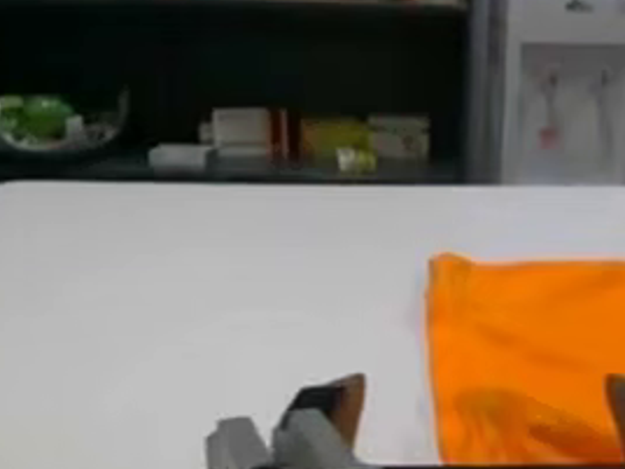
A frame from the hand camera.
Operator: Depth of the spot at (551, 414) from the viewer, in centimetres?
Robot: Roughly 29.3 cm from the viewpoint.
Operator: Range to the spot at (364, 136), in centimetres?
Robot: That's 182.2 cm.
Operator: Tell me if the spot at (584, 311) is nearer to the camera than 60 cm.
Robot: yes
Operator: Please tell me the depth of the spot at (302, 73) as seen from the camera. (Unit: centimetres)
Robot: Close to 190.0 cm.
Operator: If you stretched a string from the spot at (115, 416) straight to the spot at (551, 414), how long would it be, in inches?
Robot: My estimate is 7.5 in.
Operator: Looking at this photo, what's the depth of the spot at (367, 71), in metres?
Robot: That's 1.875 m.
